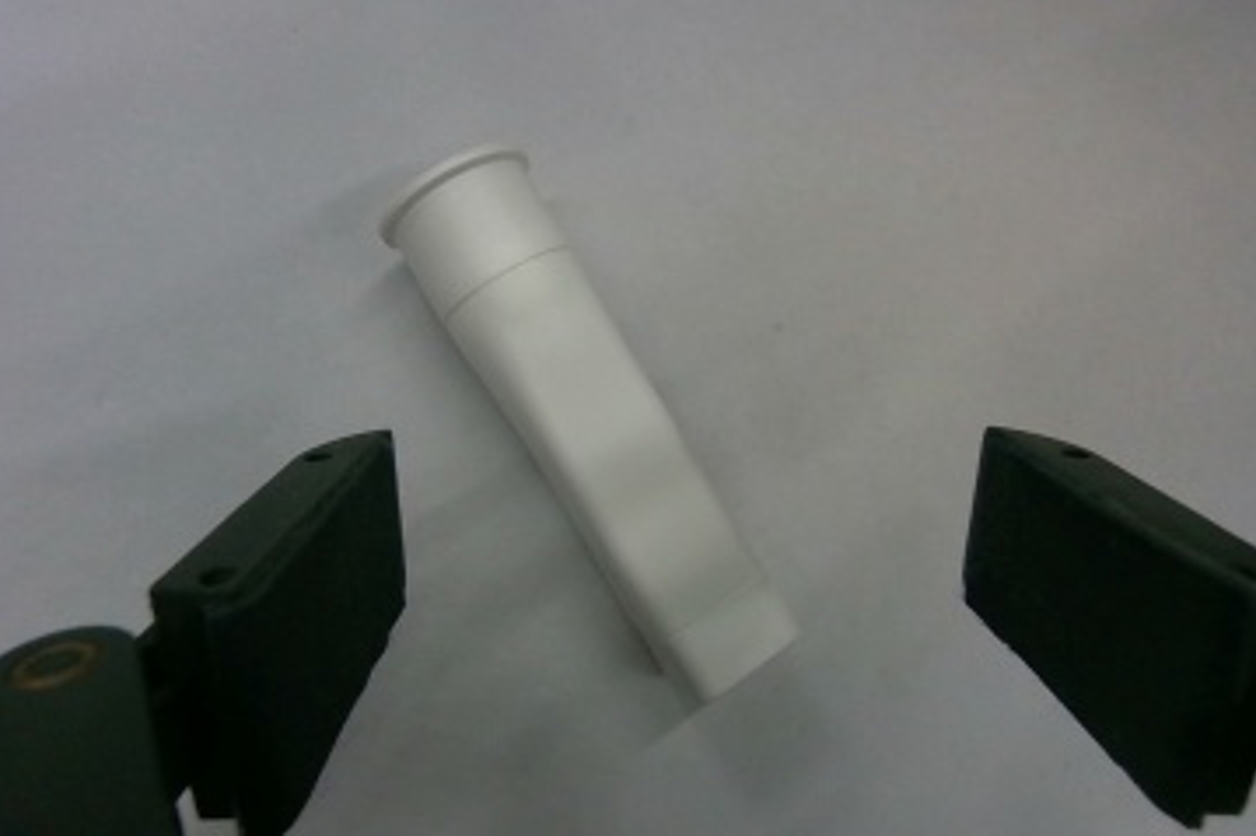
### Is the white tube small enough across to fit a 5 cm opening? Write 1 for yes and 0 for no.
1

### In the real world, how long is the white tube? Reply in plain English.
From one end to the other, the white tube is roughly 8.7 cm.

